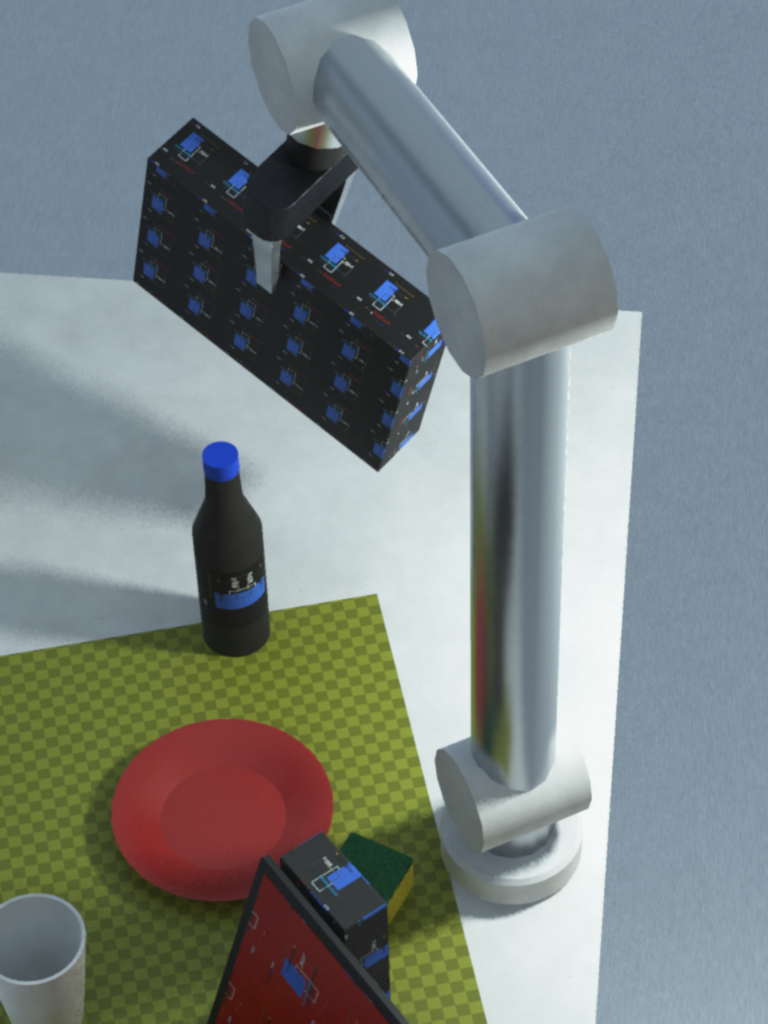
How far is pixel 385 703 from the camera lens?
241.8 centimetres

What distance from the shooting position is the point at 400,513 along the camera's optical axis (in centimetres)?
256.3

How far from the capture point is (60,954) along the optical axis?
2206 mm

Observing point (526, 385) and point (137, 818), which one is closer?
point (526, 385)

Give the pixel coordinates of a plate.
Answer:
(218, 806)

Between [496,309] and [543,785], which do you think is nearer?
[496,309]

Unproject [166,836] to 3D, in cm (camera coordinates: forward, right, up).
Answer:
(232.6, -18.1, -27.0)

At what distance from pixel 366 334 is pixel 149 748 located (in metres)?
0.40

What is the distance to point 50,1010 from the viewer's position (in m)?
2.15

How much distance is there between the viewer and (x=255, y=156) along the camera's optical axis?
398.9 cm

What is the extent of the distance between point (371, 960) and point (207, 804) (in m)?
0.30

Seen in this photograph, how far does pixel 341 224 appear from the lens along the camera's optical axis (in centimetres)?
389.1

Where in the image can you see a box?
[318, 311]

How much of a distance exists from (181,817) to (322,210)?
519 mm

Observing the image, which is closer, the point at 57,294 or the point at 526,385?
the point at 526,385

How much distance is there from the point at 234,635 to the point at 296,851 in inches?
14.89

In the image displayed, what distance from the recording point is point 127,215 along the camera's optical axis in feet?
12.84

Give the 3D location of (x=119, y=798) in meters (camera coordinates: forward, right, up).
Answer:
(2.336, -0.221, -0.240)

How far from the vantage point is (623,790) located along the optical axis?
3245 millimetres
